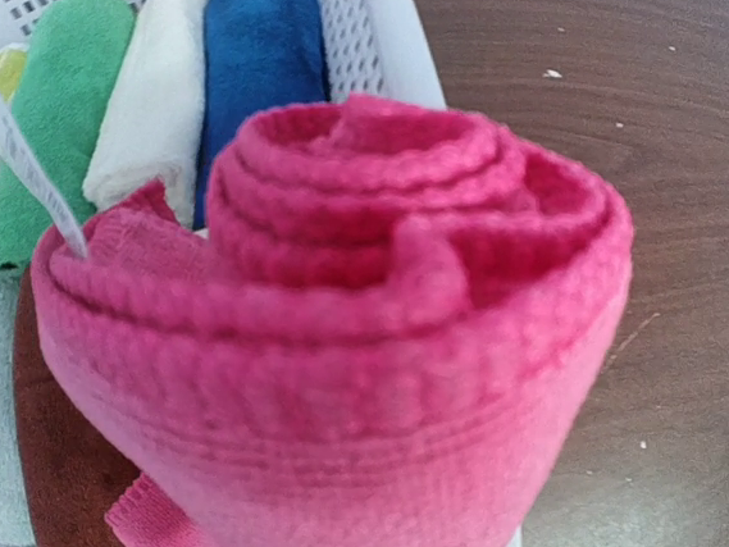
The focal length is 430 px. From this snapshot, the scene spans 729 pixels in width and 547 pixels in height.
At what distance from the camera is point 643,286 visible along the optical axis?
217 millimetres

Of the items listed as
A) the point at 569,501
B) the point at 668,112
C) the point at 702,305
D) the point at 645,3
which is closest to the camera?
the point at 569,501

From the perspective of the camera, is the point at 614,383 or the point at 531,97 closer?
the point at 614,383

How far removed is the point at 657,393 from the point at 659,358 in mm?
21

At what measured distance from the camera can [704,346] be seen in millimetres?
210

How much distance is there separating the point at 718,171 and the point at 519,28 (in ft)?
0.587

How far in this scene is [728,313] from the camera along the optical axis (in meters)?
0.215

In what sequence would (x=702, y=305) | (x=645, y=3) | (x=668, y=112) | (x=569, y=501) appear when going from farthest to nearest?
1. (x=645, y=3)
2. (x=668, y=112)
3. (x=702, y=305)
4. (x=569, y=501)

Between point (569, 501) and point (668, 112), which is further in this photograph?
point (668, 112)

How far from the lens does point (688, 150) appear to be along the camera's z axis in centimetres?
23.8

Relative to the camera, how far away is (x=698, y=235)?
0.739 feet

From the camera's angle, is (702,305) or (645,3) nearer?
(702,305)

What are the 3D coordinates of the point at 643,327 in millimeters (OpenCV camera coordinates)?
(161, 31, 212)

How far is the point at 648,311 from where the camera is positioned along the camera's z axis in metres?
0.214

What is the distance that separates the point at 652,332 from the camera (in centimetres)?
21.1

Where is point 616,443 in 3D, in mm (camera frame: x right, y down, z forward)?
(140, 94, 198)

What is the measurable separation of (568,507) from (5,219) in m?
0.313

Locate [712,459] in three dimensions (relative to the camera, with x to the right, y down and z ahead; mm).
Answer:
(222, 118, 195)

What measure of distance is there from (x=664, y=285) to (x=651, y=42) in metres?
0.202

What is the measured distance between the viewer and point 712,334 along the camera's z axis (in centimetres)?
21.2

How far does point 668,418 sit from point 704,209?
0.468 feet

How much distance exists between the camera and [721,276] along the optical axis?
22.0cm

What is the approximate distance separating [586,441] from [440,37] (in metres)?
0.258
